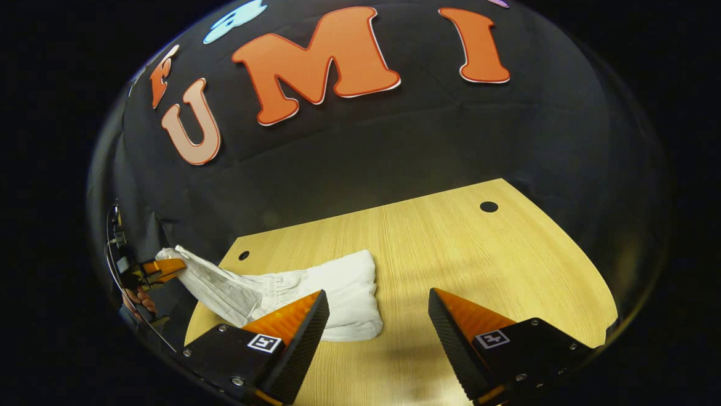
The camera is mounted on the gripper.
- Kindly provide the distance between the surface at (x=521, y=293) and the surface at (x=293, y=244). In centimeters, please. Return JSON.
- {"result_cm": 65}
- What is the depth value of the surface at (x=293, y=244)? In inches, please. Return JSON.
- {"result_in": 24}
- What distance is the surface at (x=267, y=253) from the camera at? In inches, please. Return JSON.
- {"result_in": 24}
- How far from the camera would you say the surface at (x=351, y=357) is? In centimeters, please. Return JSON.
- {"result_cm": 24}
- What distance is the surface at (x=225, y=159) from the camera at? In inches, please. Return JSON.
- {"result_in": 21}
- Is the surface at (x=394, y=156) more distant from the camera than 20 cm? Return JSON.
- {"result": true}
